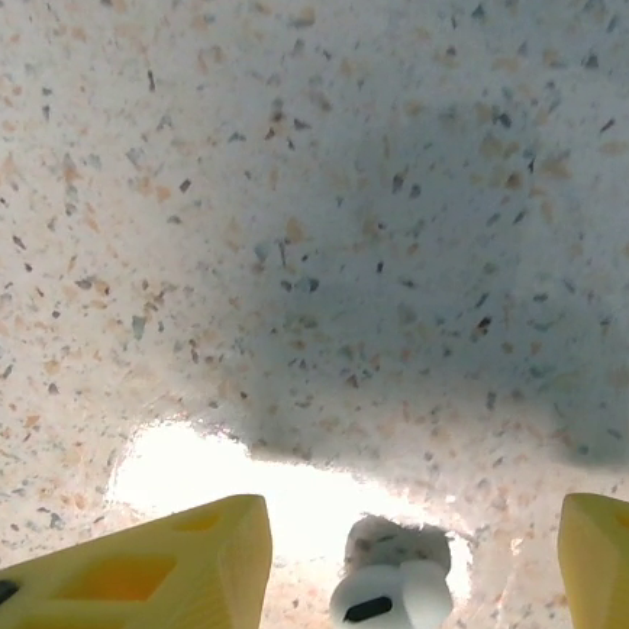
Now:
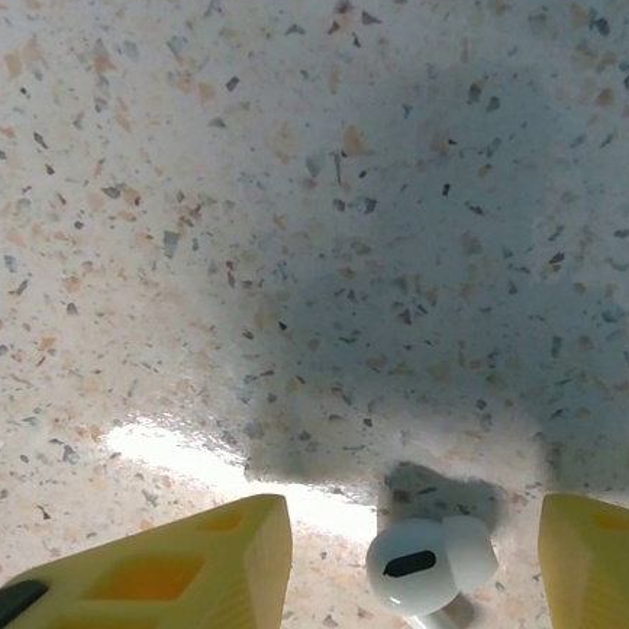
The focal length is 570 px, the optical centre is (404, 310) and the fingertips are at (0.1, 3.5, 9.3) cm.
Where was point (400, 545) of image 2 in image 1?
[360, 592]
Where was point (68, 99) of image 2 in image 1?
[42, 205]
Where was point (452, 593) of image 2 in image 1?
out of view
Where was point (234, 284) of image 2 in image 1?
[197, 360]
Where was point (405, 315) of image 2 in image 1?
[352, 379]
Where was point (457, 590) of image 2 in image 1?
out of view
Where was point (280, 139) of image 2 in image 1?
[230, 231]
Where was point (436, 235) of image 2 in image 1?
[374, 308]
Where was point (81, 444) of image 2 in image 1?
[67, 511]
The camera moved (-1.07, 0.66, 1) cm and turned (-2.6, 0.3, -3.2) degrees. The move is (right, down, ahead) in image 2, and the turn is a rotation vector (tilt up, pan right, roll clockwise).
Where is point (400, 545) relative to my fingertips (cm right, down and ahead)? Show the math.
In image 1: (360, 592)
Lens distortion: small
With the camera's turn undone = (360, 592) rotated by (2.6, -0.3, 3.2) degrees = (343, 558)
Parallax in x = 343 - 400 = -57 px
Pixels from centre = 343 - 404 = -61 px
Depth = (focal length * move right - pixels from centre * move ahead) / parallax = (570 * (-1.07) - (-61) * 1) / (-57) = (-609.9 - (-61)) / (-57) = -548.9 / (-57) = 9.6 cm
Right of the camera = (x - centre x) * depth / focal length = (400 - 404) * 9.6 / 570 = -0.1 cm
Down from the camera = (y - centre y) * depth / focal length = (545 - 310) * 9.6 / 570 = 4.0 cm
From the fingertips = (right, down, depth) - fingertips = (-0.1, 4.0, 9.6) - (0.1, 3.5, 9.3) = (-0.2, 0.5, 0.3) cm
Between the fingers? yes
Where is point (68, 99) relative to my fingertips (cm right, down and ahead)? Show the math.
In image 1: (42, 205)
Lens distortion: small
With the camera's turn undone = (42, 205) rotated by (2.6, -0.3, 3.2) degrees = (41, 157)
Parallax in y = 157 - 99 = 58 px
Pixels from centre = 157 - 310 = -153 px
Depth = (focal length * move down - pixels from centre * move ahead) / parallax = (570 * 0.66 - (-153) * 1) / 58 = (376.2 - (-153)) / 58 = 529.2 / 58 = 9.1 cm
Right of the camera = (x - centre x) * depth / focal length = (68 - 404) * 9.1 / 570 = -5.4 cm
Down from the camera = (y - centre y) * depth / focal length = (99 - 310) * 9.1 / 570 = -3.4 cm
From the fingertips = (right, down, depth) - fingertips = (-5.4, -3.4, 9.1) - (0.1, 3.5, 9.3) = (-5.5, -6.9, -0.2) cm
Between the fingers? no
